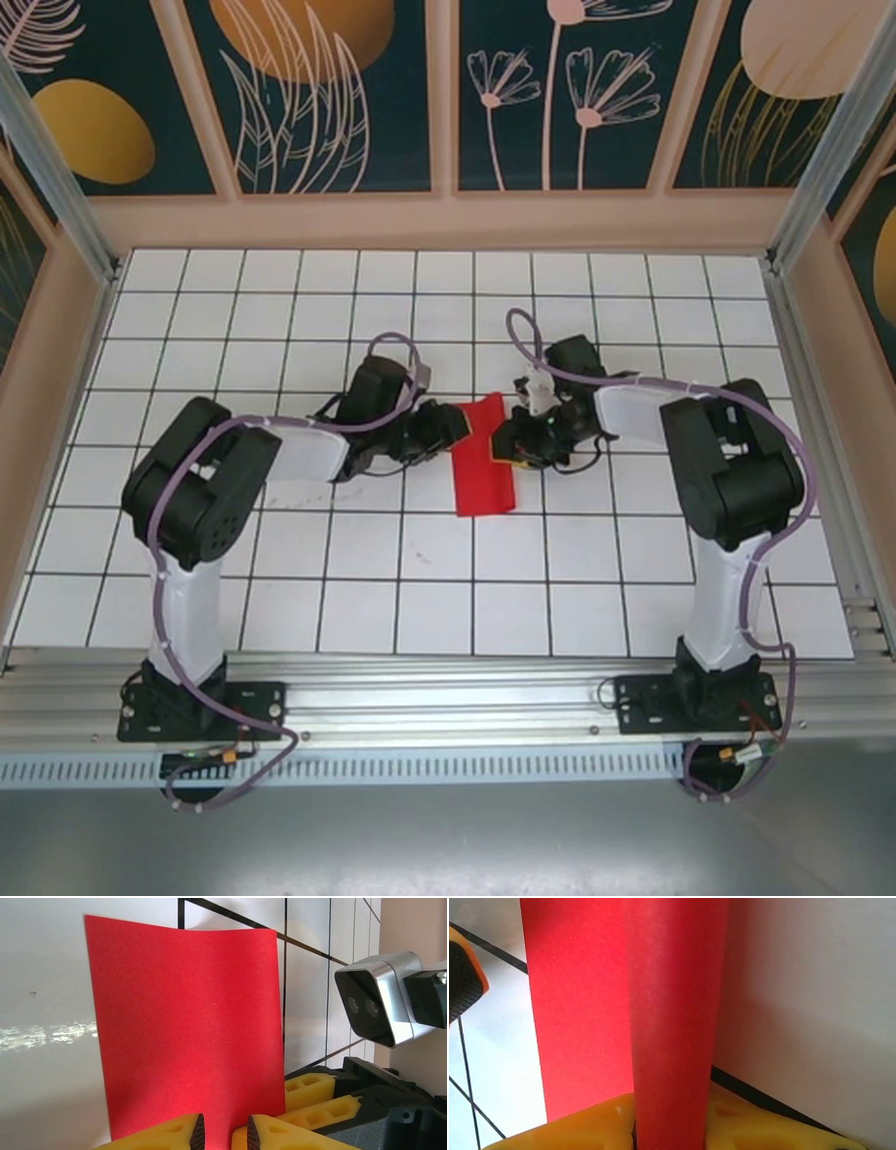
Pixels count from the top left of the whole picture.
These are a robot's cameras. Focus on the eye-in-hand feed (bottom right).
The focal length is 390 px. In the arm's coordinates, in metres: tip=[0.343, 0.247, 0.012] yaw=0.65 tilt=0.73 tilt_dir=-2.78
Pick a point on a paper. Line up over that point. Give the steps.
Paper: at (671, 927)
Spot straight below the gripper: (678, 1105)
Offset right in the image ≈ 0.023 m
Offset up in the image ≈ 0.052 m
Image right, in the arm's axes = (cos(yaw), sin(yaw)) = (cos(0.65), sin(0.65)) = (0.796, 0.605)
Image up, in the arm's axes = (-sin(yaw), cos(yaw)) = (-0.605, 0.796)
Move = offset right × image right + offset up × image up = 0.023 × (0.796, 0.605) + 0.052 × (-0.605, 0.796) = (-0.013, 0.055) m
Goal = tip + move = (0.343, 0.247) + (-0.013, 0.055) = (0.330, 0.302) m
Distance to move = √((-0.013)² + 0.055²) = 0.057 m
Lined up to begin with (within 0.02 m)? 0.057 ≥ 0.02, so no
